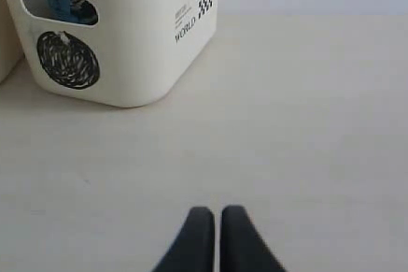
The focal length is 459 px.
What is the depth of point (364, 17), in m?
0.66
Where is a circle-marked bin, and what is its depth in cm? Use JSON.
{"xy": [140, 22], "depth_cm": 40.8}
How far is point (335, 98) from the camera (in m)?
0.49
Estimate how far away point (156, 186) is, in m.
0.38
